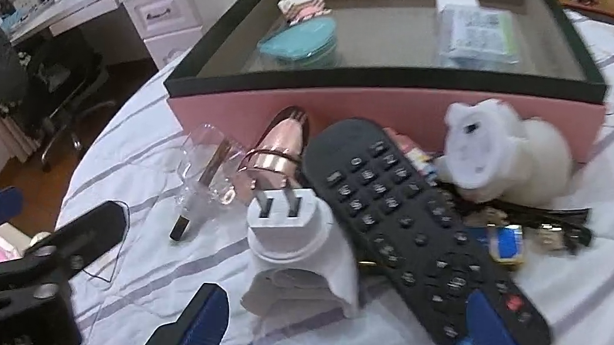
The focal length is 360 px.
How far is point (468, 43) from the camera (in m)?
0.225
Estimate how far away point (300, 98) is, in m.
0.207
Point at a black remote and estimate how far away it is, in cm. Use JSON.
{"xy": [403, 224], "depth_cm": 15.6}
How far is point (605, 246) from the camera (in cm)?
15.7
